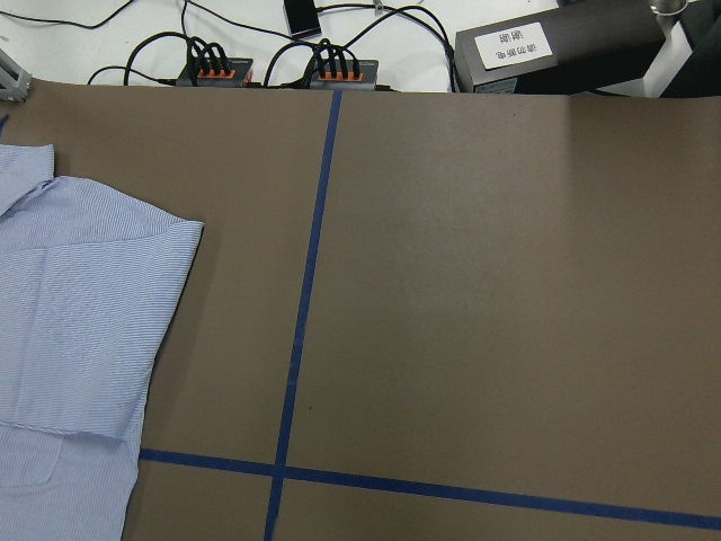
Looking at this picture, how long is the small white label at pixel [522, 44] (inches)? 3.1 inches
